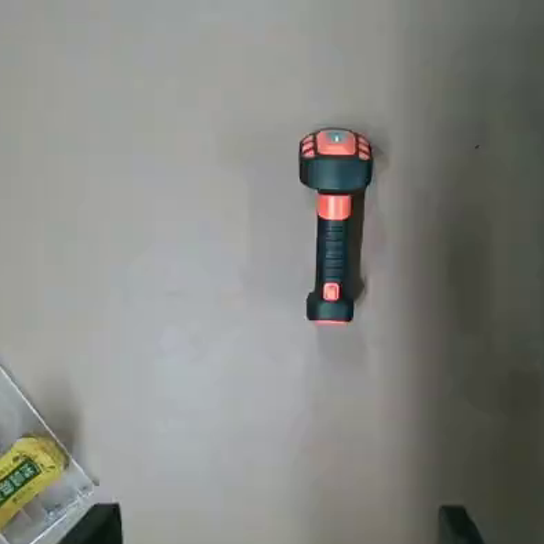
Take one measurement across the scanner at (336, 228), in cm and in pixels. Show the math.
Physical size ≈ 18.5 cm
Endpoints: (336, 129), (336, 323)
Apparent size = 323 − 129 = 194 px
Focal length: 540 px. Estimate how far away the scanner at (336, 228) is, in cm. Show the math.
Depth = focal length × physical size / apparent size = 540 × 18.5 / 194 = 51.5 cm
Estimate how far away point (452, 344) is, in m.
0.604
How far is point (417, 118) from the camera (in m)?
0.557
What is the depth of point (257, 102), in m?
0.556
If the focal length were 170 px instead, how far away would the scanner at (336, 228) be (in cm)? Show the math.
Depth = focal length × physical size / apparent size = 170 × 18.5 / 194 = 16.2 cm
